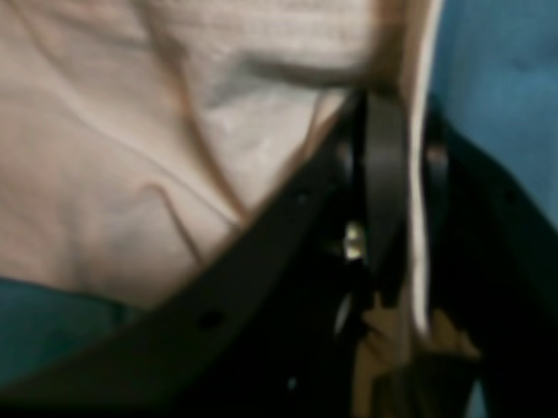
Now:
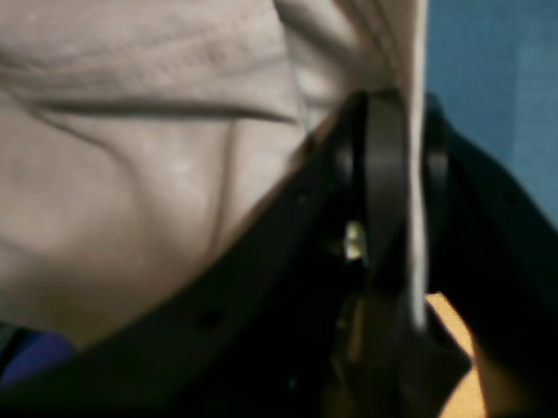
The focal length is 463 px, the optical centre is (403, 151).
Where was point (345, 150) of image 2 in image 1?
on the gripper
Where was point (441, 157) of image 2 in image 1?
on the gripper
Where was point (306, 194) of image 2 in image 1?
on the gripper
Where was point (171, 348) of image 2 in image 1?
on the gripper
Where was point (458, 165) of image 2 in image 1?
on the gripper
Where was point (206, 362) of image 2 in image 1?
on the gripper
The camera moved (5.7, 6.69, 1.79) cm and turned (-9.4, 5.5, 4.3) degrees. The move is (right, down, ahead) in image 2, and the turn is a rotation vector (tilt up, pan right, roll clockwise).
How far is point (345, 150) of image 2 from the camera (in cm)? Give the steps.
Same point in image 1: it moves with the camera, so can't triangulate
Depth ≈ 9.5 cm
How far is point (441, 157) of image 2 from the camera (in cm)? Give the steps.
Same point in image 1: it moves with the camera, so can't triangulate
Depth ≈ 9.1 cm
